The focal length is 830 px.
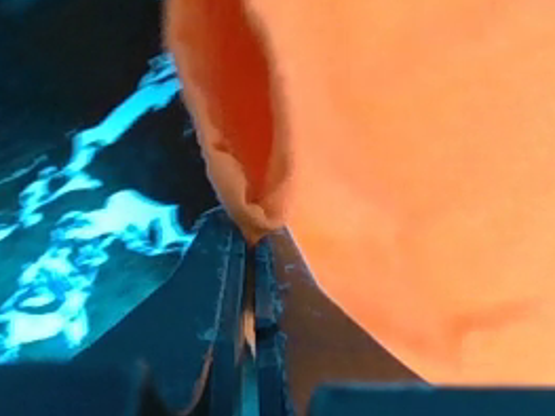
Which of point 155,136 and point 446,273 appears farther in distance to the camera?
point 446,273

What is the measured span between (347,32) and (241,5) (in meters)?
0.034

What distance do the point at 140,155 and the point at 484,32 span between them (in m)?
0.113

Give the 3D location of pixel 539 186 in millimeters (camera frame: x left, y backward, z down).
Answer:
(-88, -279, -7)

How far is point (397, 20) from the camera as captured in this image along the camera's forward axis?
0.229 m

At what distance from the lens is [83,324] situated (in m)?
0.212

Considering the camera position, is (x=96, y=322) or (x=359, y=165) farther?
(x=359, y=165)

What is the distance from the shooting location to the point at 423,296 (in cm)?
26.5

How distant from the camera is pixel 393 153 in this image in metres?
0.243

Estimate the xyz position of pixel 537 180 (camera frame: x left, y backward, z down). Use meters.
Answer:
(-0.087, -0.278, -0.010)

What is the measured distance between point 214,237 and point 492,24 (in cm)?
15.3

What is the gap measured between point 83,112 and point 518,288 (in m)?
0.168

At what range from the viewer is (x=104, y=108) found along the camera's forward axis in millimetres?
197

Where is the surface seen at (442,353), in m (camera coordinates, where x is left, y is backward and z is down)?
(-0.054, -0.276, 0.047)

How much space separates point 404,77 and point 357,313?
72 millimetres

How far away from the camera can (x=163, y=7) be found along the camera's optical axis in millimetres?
196

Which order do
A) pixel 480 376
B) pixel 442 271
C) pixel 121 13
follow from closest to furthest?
pixel 121 13, pixel 442 271, pixel 480 376

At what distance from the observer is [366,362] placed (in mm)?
86

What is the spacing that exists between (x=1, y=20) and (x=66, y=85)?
2.1 cm

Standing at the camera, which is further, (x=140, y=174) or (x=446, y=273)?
(x=446, y=273)

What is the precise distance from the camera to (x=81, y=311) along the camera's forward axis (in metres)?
0.211

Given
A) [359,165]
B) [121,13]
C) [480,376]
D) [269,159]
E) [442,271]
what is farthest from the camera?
[480,376]

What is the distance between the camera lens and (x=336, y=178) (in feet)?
0.765
